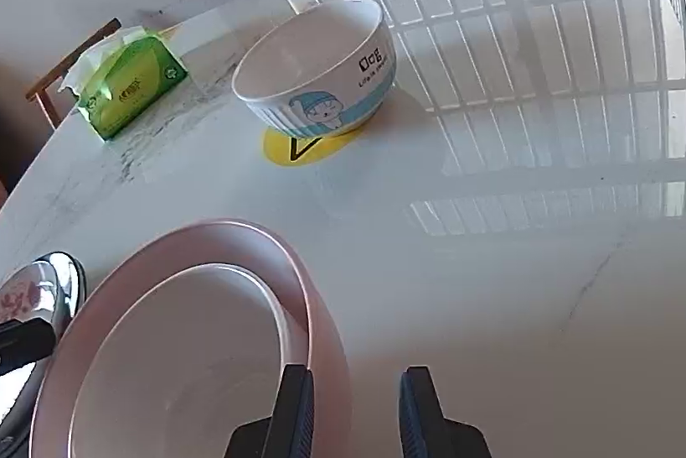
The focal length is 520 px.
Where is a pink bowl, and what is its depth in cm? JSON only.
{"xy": [248, 245], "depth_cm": 18.8}
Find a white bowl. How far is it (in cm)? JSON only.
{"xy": [312, 86], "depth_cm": 28.2}
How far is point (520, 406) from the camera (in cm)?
18.4
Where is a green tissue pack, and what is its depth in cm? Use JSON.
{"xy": [136, 71], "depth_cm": 52.2}
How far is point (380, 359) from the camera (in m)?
0.226
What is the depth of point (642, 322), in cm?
18.0
